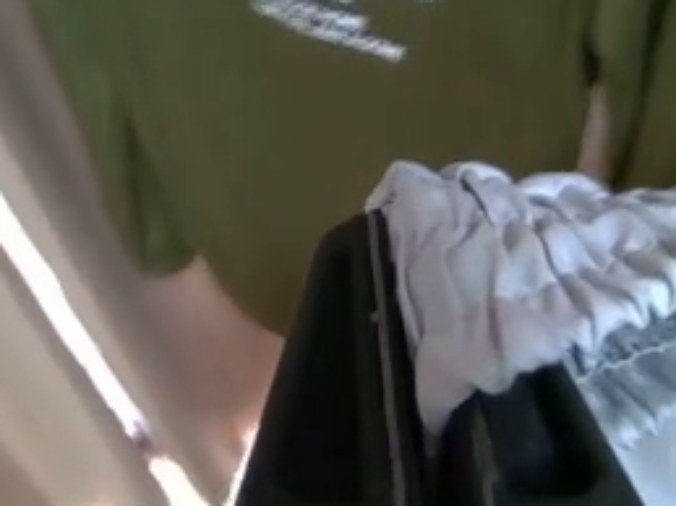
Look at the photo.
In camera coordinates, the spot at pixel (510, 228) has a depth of 10.8 cm.
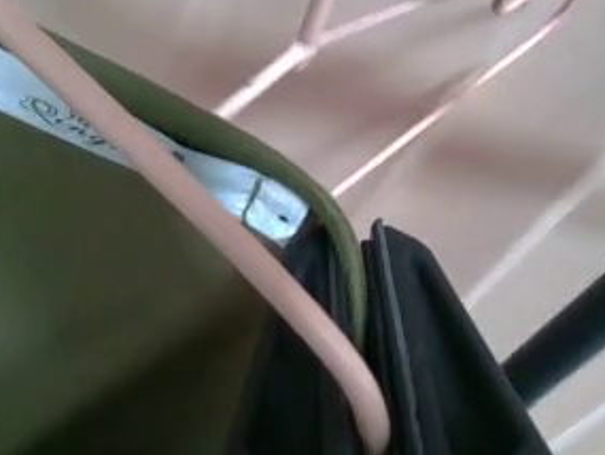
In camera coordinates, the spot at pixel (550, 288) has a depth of 62.8 cm.
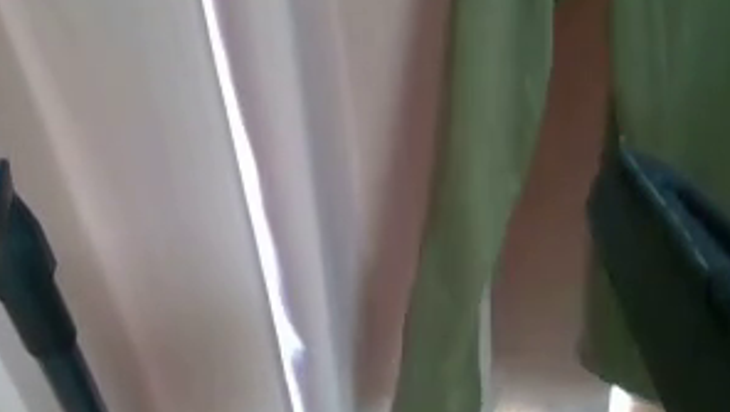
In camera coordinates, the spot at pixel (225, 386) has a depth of 69.1 cm.
